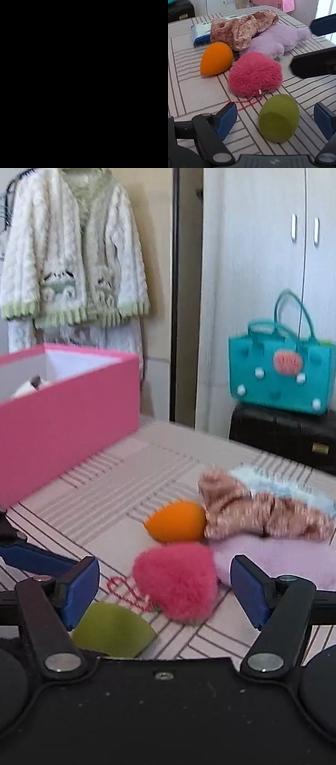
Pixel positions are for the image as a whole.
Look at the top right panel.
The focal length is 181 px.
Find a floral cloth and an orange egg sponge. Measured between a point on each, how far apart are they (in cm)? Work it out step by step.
Floral cloth: pixel (243, 28), depth ≈ 24.9 cm
Orange egg sponge: pixel (216, 58), depth ≈ 22.7 cm
Offset in the image plane ≈ 5.4 cm
Depth offset = 24.9 - 22.7 = 2.2 cm
Distance = sqrt(offset in the image plane^2 + depth offset^2) = sqrt(5.4^2 + 2.2^2) = 5.8 cm
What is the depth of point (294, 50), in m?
0.310
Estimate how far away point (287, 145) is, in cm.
16.7
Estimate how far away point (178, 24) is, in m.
0.357
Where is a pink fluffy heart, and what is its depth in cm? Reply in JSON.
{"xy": [254, 74], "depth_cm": 20.0}
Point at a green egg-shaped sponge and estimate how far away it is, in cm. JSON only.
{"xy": [278, 120], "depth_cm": 15.5}
